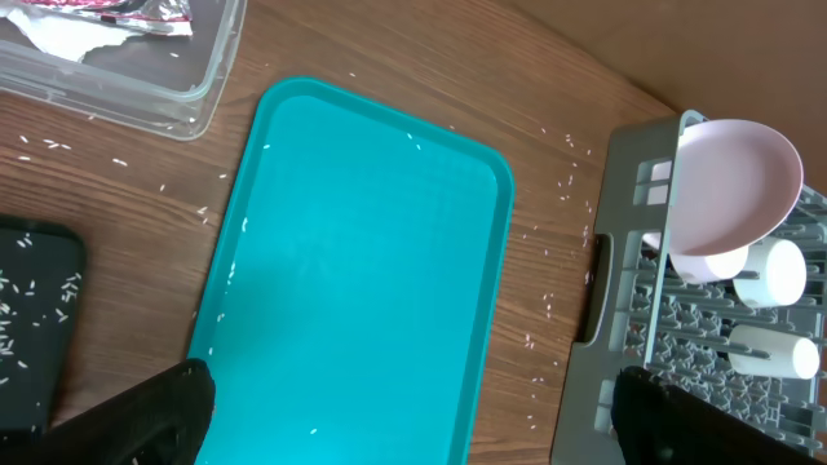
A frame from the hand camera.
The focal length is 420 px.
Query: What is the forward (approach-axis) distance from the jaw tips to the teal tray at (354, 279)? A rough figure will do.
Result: 30 cm.
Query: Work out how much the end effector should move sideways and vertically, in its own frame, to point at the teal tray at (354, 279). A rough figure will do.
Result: Left: 6 cm / down: 16 cm.
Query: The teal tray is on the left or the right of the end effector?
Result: Left.
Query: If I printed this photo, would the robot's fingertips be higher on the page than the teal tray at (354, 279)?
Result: No.
